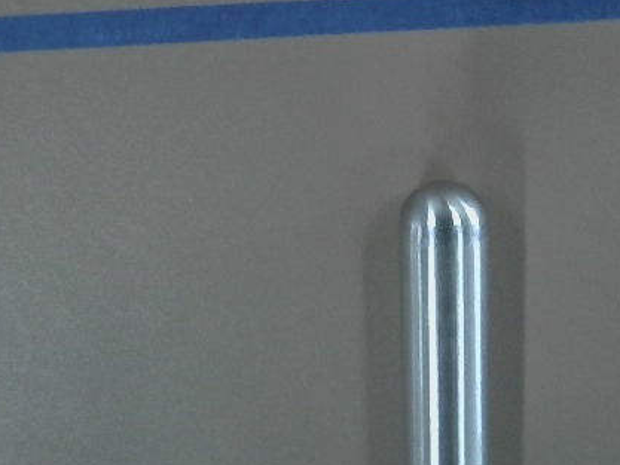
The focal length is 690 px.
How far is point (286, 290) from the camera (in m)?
0.208
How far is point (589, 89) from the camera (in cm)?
19.1
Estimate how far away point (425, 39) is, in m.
0.188
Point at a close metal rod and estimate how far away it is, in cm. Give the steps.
Pixel: (443, 217)
Opposite edges: (406, 332), (485, 332)
Size in pixels = 485 - 406 = 79 px
Real size ≈ 2.2 cm
Distance from the camera = focal length × real size / size in pixels = 690 × 2.2 / 79 = 19.2 cm
